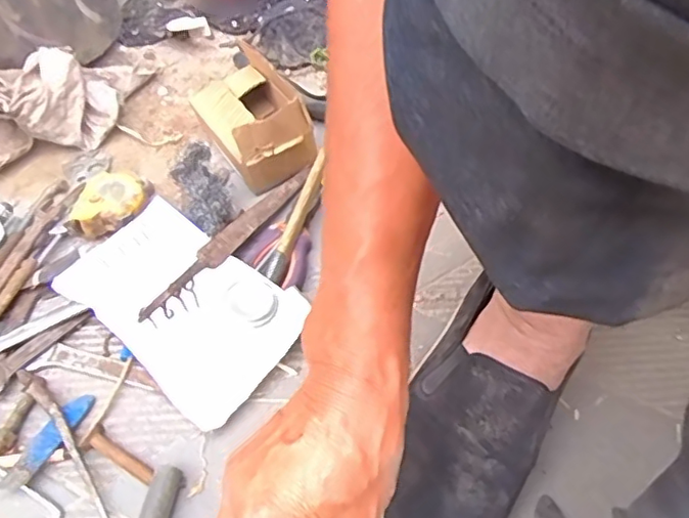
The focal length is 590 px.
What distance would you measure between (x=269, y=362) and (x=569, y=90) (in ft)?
1.242

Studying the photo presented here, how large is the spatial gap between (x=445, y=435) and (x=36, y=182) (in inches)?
18.62

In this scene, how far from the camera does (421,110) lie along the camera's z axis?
6.84 inches

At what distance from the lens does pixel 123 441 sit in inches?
17.52

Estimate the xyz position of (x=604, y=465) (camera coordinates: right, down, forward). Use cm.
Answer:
(18.8, 14.9, 42.8)

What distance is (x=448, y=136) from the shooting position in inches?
6.64

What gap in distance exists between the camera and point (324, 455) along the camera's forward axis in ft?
0.857

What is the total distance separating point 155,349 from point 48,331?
10.3cm

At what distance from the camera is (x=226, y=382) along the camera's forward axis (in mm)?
451

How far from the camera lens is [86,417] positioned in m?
0.452

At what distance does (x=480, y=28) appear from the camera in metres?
0.132

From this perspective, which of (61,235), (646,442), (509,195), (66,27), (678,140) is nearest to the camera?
(678,140)

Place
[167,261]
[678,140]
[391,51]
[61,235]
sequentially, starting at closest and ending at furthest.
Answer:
[678,140] → [391,51] → [167,261] → [61,235]

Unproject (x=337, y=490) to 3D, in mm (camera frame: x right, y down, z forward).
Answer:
(-3, 101, 258)

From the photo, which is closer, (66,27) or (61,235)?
(61,235)

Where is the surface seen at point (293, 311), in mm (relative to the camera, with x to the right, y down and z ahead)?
(-42, 43, 488)

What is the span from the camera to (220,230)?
20.83 inches

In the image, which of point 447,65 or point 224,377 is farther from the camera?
point 224,377

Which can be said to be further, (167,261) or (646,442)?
(167,261)

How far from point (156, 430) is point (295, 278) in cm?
16.7

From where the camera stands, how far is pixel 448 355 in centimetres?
44.0

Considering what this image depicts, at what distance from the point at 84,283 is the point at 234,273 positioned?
11.9 cm

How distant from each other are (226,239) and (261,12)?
0.397 m
